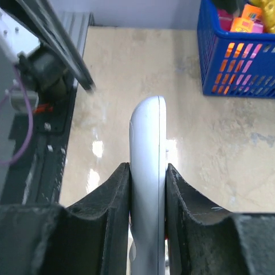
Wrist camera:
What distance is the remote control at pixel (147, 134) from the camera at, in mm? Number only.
119

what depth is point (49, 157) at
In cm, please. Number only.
48.0

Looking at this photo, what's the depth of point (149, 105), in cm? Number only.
11.9

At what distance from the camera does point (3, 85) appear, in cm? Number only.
56.2

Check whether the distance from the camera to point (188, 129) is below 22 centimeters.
No

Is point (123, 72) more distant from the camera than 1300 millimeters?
No

